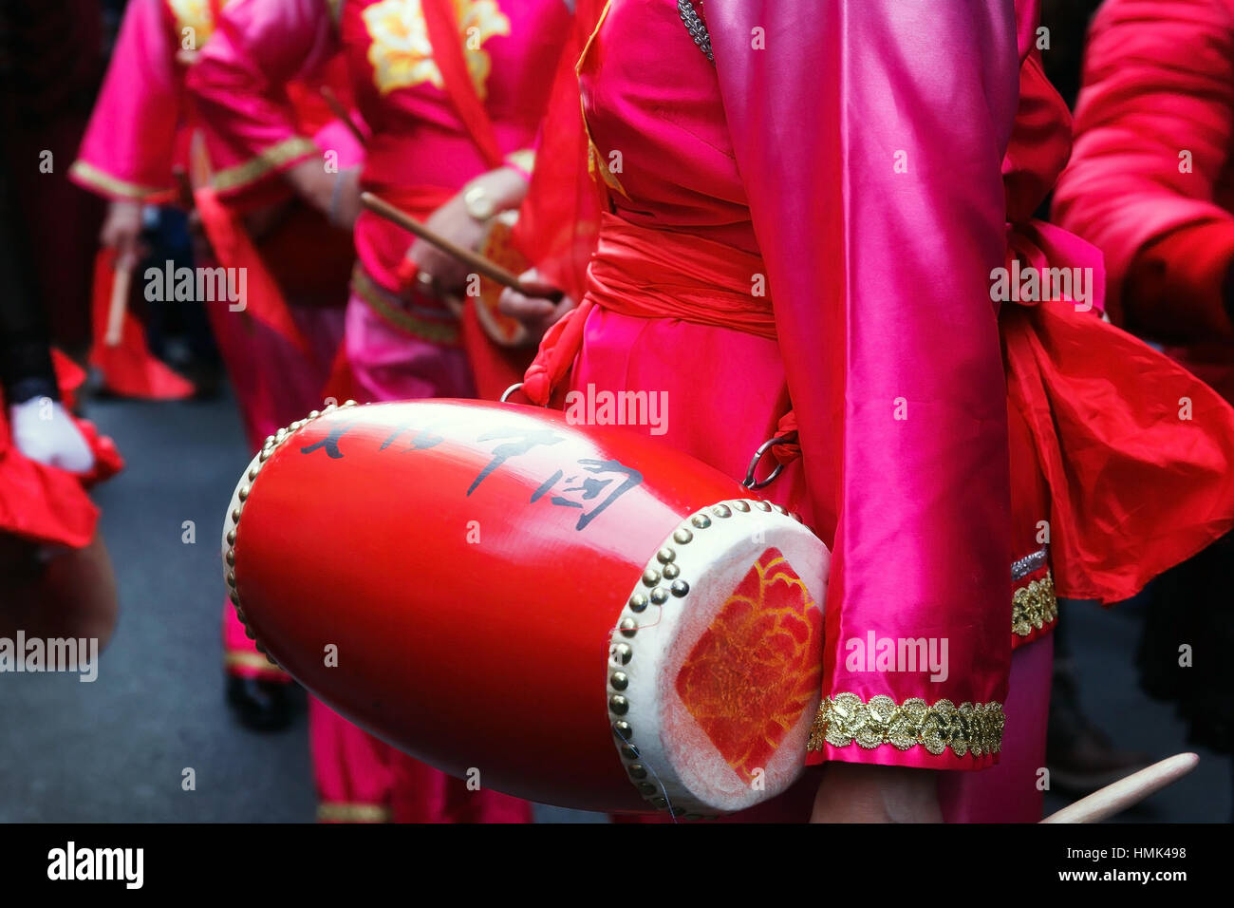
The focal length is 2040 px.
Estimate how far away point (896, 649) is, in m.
1.008
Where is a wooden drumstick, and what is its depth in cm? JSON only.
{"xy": [449, 245], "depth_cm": 179.5}
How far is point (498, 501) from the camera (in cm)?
105.0
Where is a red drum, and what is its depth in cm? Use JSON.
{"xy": [534, 603], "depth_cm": 102.3}
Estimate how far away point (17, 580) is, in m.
1.789
